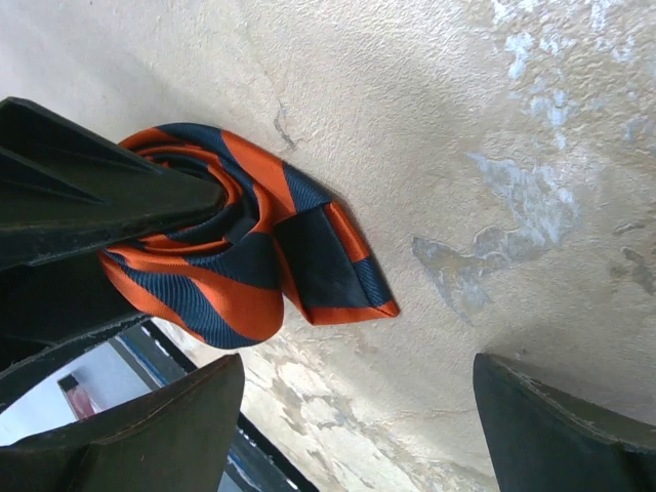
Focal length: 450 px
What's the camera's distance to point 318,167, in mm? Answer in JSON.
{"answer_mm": 157}

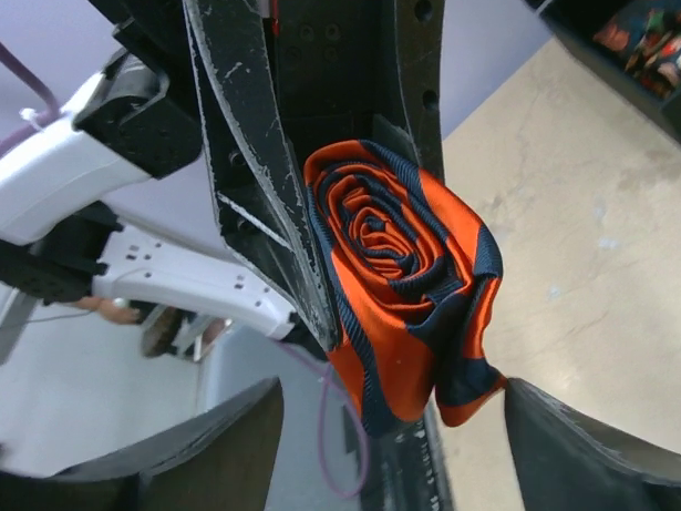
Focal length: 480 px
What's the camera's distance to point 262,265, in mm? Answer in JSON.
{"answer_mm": 202}

